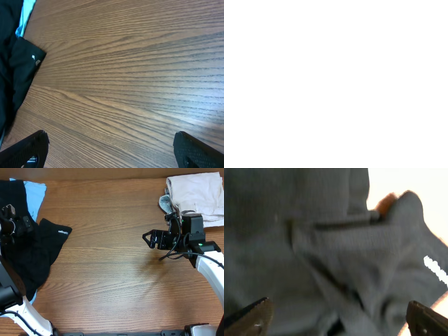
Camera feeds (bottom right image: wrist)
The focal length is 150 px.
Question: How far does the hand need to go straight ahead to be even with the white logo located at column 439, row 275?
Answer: 10.7 cm

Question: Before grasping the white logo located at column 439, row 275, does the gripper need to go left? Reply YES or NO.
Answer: NO

